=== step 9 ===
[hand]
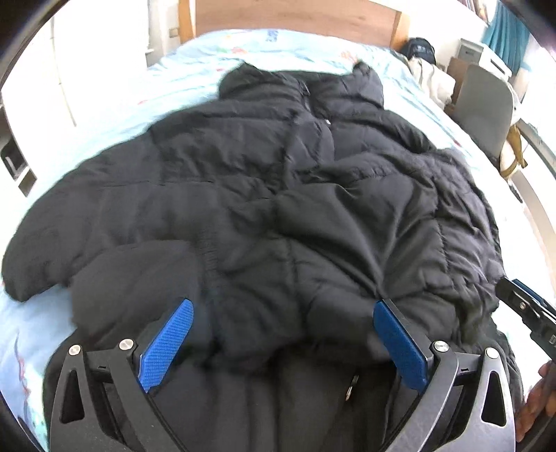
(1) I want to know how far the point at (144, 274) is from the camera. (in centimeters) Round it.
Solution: 12
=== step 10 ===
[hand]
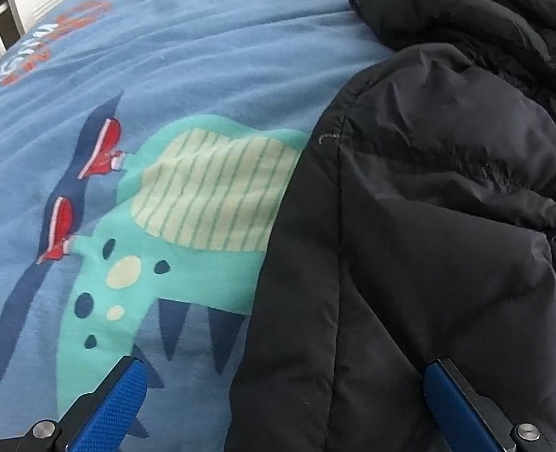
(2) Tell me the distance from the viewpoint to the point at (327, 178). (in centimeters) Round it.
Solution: 15
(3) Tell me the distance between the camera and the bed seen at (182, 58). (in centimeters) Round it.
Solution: 24
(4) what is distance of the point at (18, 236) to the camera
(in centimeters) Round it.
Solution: 16
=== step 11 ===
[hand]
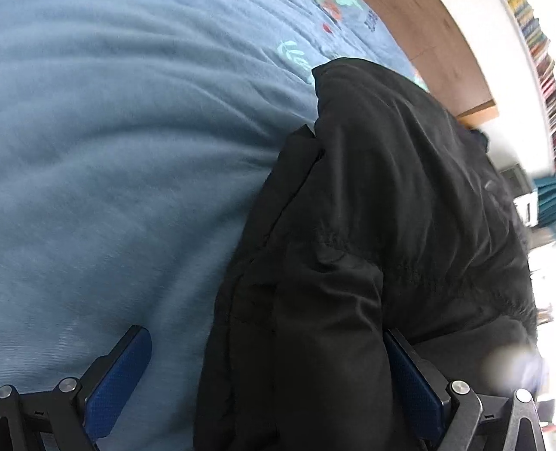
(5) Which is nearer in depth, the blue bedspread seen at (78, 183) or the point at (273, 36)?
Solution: blue bedspread seen at (78, 183)
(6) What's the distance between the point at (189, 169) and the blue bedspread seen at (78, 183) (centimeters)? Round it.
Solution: 6
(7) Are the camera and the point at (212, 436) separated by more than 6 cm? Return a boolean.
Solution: true
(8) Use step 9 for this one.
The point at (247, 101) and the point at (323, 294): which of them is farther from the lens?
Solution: point at (247, 101)
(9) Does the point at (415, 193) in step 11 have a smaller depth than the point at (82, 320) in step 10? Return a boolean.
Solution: true
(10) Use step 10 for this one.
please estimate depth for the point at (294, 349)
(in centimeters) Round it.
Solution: 10
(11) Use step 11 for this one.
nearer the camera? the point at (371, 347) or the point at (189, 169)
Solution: point at (371, 347)
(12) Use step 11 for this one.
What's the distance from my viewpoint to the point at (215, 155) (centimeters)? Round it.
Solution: 15
